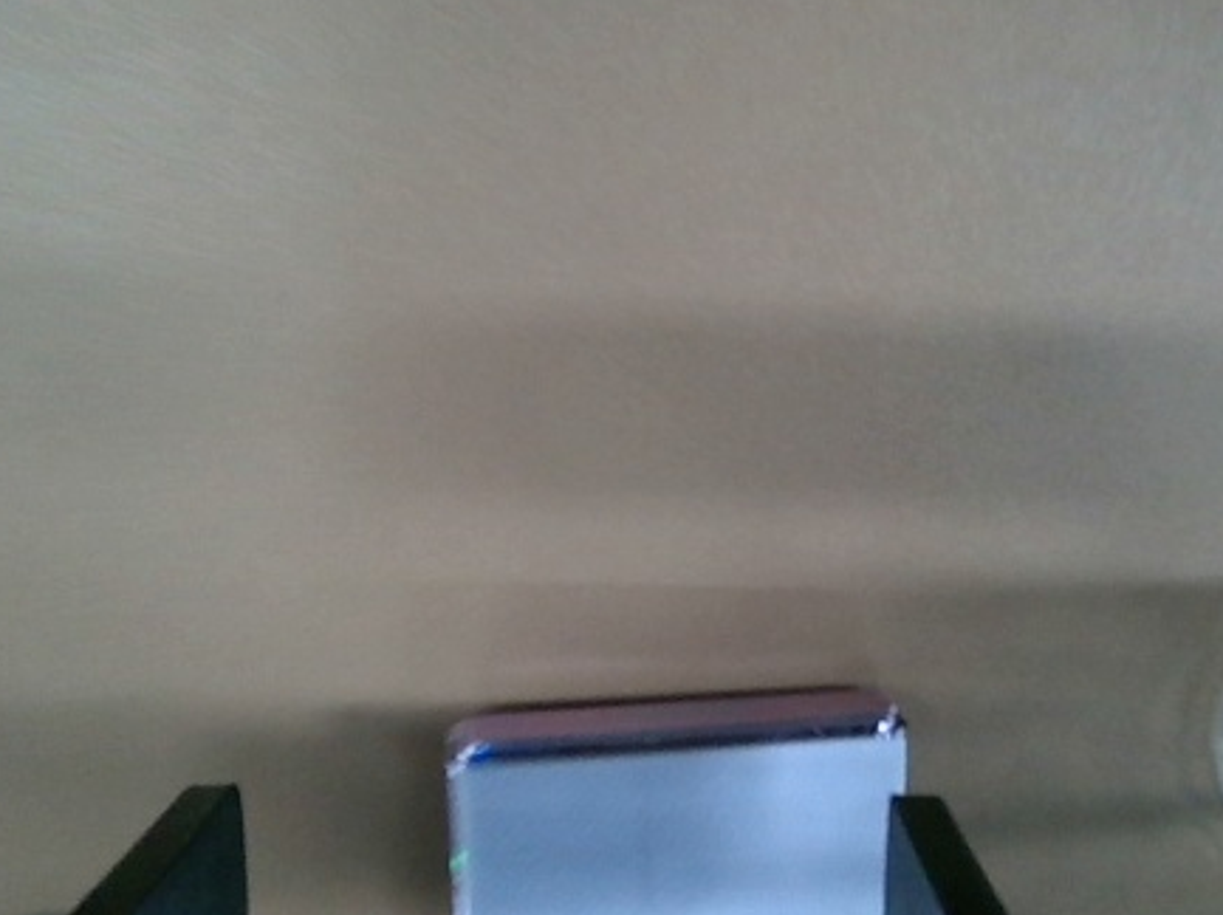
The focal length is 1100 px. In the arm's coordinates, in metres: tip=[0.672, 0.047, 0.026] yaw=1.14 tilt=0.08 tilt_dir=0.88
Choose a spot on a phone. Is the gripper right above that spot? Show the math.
Phone: pixel (670, 862)
Going straight down, the gripper lands at: (573, 771)
Error right in the image ≈ 0.016 m
Error up in the image ≈ -0.018 m
Image right, in the arm's axes = (cos(yaw), sin(yaw)) = (cos(1.14), sin(1.14)) = (0.418, 0.909)
Image up, in the arm's axes = (-sin(yaw), cos(yaw)) = (-0.909, 0.418)
Move = error right × image right + error up × image up = 0.016 × (0.418, 0.909) + (-0.018) × (-0.909, 0.418) = (0.023, 0.007) m
Goal = tip + move = (0.672, 0.047) + (0.023, 0.007) = (0.695, 0.054) m
Length of the move = √(0.023² + 0.007²) = 0.024 m
Lined up (within 0.02 m)? 0.024 ≥ 0.02, so no
